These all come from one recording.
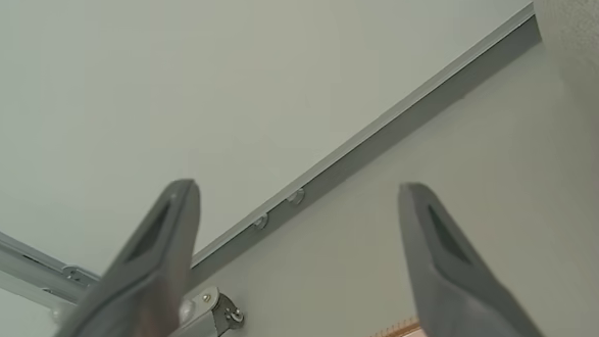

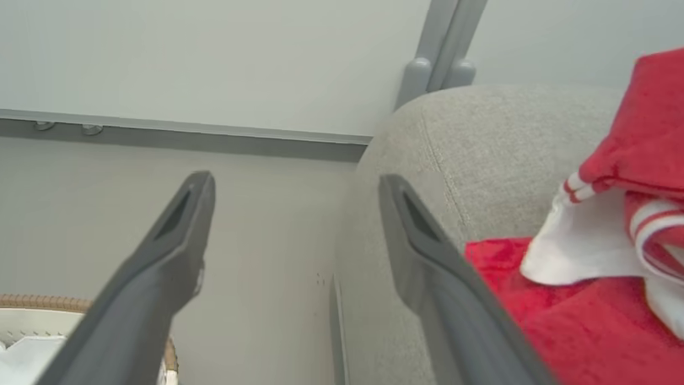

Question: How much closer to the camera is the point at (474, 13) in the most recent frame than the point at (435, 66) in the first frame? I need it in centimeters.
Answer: 12.9

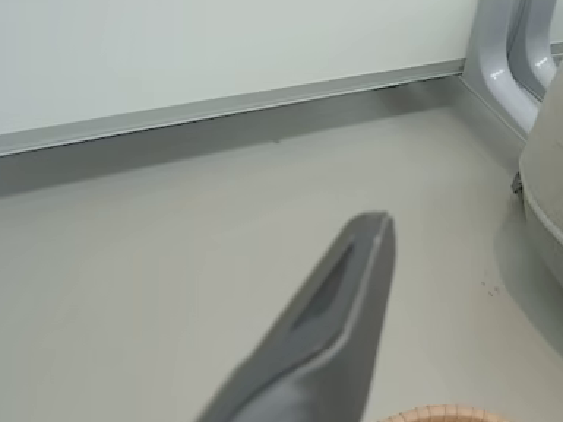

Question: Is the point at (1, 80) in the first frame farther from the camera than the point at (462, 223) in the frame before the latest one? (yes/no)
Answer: yes

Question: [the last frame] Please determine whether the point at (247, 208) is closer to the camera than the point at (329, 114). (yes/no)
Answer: yes

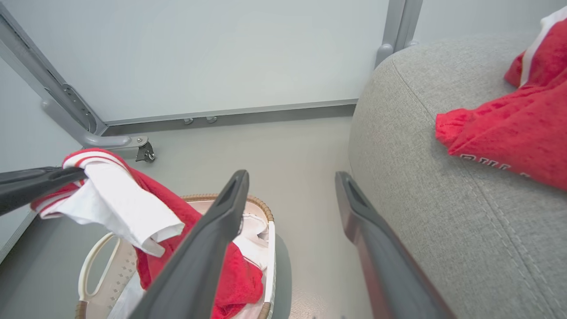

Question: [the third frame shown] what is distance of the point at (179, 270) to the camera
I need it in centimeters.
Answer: 63.8

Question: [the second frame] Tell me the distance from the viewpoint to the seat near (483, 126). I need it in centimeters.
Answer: 33.6

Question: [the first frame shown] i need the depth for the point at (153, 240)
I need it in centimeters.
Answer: 9.2

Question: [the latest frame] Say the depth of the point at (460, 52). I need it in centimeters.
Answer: 26.1

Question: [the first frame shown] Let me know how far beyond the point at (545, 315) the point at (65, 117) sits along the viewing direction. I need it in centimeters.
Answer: 19.4

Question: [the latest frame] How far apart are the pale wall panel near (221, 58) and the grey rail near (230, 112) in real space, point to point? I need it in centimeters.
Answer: 17.9

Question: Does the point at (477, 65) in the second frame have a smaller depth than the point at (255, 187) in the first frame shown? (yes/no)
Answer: yes

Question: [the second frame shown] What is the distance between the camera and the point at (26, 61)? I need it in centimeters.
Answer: 56.6

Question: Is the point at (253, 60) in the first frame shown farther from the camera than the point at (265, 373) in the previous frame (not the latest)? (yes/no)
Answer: yes

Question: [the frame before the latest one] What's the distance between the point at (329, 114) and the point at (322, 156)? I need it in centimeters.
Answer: 7.3

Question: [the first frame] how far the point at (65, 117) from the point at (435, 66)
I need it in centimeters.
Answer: 54.3

